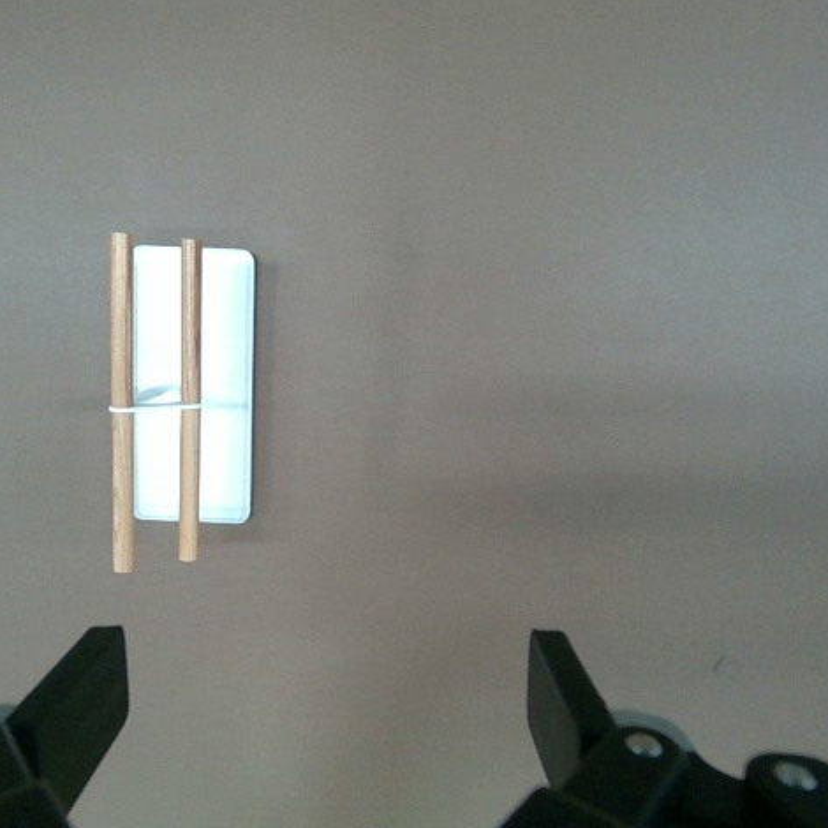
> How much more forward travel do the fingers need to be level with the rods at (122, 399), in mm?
317 millimeters more.
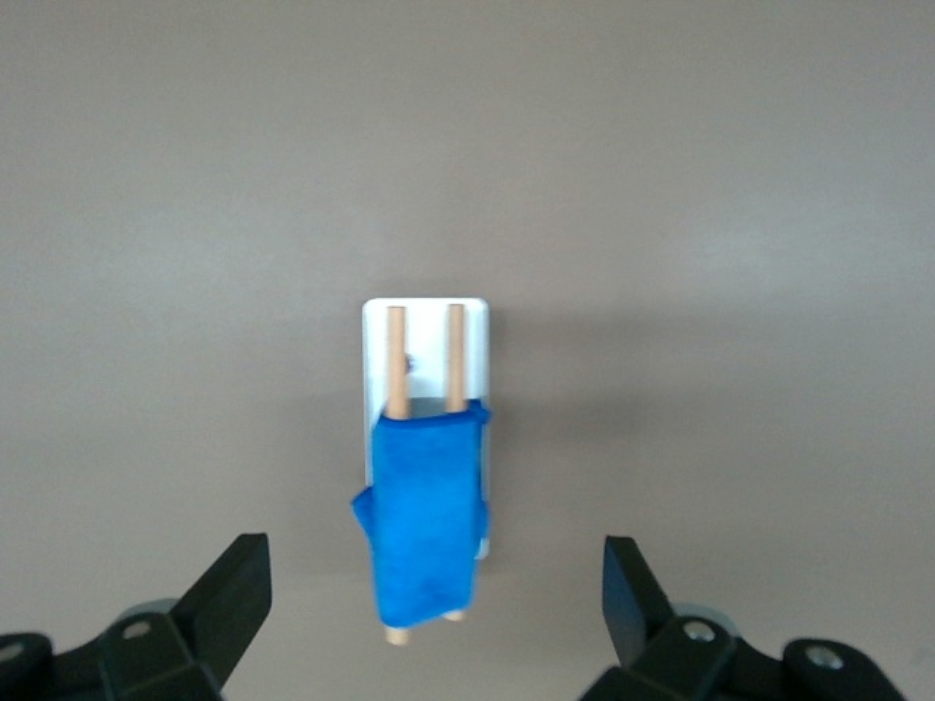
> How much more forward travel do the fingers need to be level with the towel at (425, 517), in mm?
225 millimeters more.
